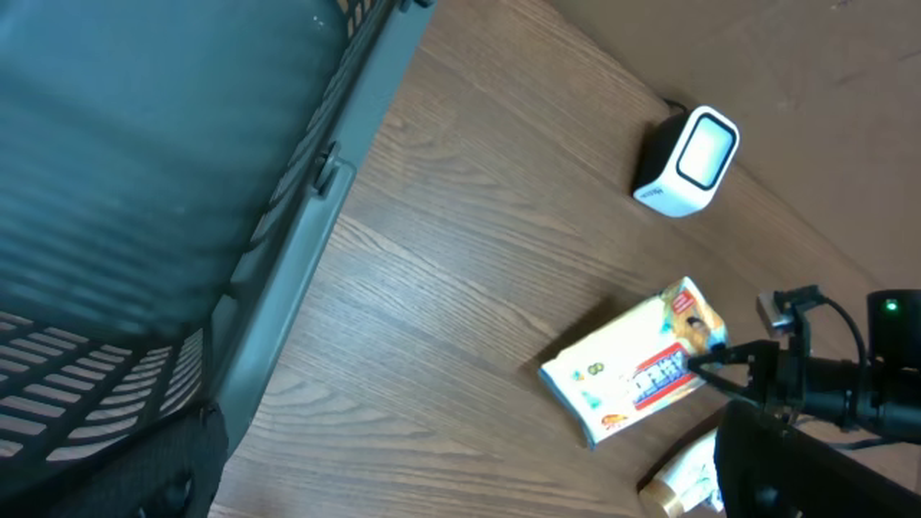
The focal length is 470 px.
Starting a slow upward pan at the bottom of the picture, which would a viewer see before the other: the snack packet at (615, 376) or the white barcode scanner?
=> the snack packet
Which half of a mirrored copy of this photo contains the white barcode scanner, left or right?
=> left
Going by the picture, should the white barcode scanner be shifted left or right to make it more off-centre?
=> right
